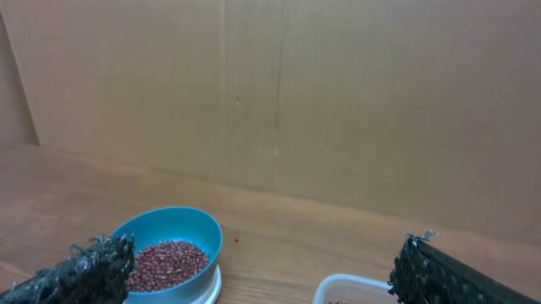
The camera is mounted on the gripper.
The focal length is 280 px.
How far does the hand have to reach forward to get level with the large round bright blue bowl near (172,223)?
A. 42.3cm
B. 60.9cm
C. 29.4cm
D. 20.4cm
C. 29.4cm

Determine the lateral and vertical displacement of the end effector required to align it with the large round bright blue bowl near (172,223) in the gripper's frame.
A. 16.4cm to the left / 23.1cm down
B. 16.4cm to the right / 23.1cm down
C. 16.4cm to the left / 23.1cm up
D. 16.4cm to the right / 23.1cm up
A. 16.4cm to the left / 23.1cm down

